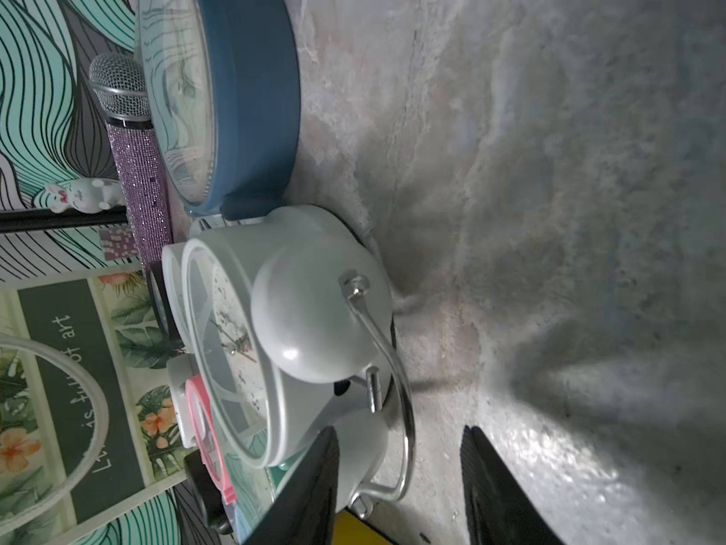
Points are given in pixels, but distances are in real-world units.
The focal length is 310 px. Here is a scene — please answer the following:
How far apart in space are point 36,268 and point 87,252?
0.078m

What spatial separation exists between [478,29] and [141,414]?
520 millimetres

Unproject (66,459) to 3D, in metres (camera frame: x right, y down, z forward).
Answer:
(-0.328, 0.194, 0.380)

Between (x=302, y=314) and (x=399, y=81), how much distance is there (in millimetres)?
85

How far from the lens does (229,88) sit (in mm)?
143

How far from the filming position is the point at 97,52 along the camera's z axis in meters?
0.423

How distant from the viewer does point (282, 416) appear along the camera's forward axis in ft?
0.373

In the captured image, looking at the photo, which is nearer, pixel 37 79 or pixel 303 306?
pixel 303 306

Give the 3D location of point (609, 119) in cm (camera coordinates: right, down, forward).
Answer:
(5.9, -3.4, 6.6)

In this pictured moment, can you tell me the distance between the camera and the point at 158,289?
0.348 m

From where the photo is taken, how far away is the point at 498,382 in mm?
102

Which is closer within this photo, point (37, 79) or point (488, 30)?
point (488, 30)

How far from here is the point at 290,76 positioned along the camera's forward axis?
15.3cm

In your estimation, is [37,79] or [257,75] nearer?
[257,75]

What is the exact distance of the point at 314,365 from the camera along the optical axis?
0.095 metres

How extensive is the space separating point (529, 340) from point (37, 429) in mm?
511

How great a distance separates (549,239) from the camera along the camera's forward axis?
81mm
